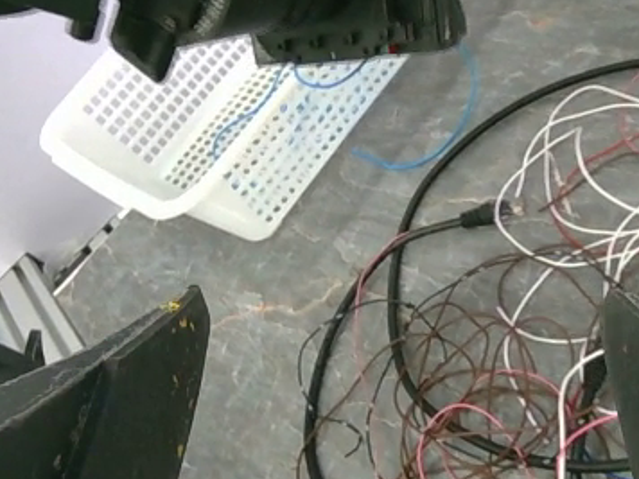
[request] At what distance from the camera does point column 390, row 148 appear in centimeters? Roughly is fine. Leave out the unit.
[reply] 56
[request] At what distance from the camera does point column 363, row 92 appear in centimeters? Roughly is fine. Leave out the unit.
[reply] 57
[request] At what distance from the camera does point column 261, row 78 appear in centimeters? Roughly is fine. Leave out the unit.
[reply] 71
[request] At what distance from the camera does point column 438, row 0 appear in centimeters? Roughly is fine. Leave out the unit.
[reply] 32
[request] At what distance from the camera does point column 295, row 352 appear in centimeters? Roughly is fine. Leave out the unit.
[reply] 50
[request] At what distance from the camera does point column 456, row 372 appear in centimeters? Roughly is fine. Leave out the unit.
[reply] 42
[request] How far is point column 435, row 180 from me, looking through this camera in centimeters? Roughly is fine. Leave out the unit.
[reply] 51
